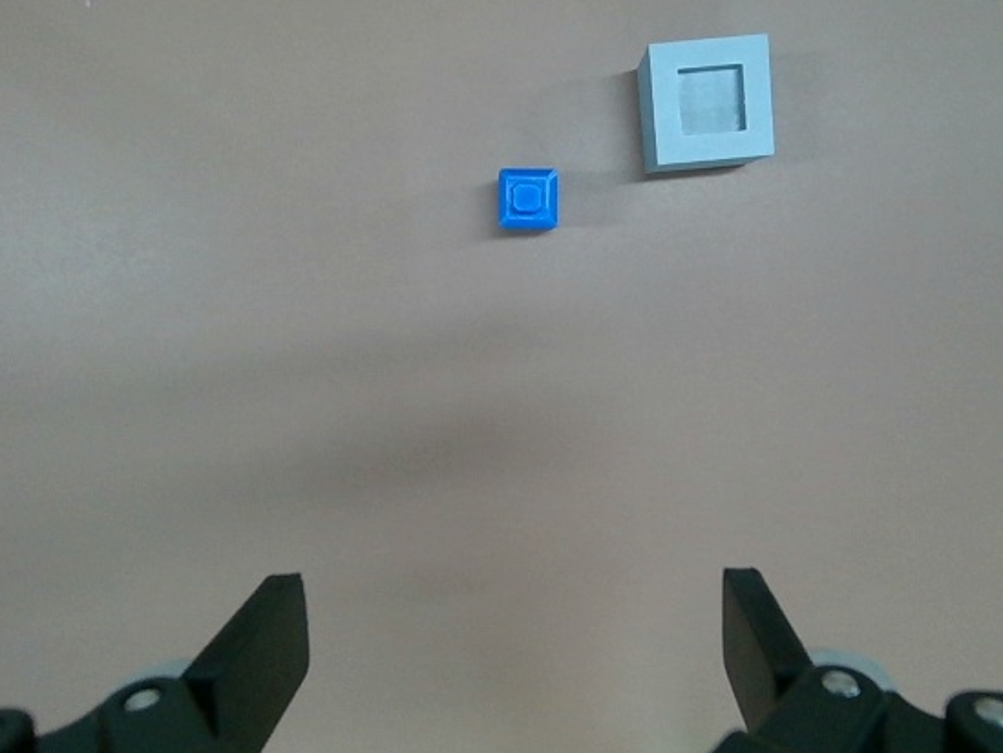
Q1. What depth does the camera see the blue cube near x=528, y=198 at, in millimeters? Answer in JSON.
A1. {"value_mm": 541}

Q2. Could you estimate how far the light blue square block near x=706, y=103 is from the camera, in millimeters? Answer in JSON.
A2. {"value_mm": 539}

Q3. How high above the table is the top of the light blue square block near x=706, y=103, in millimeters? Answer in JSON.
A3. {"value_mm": 80}

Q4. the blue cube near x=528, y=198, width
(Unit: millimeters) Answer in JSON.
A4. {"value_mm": 45}

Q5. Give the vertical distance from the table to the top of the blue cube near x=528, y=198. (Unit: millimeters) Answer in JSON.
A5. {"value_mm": 80}

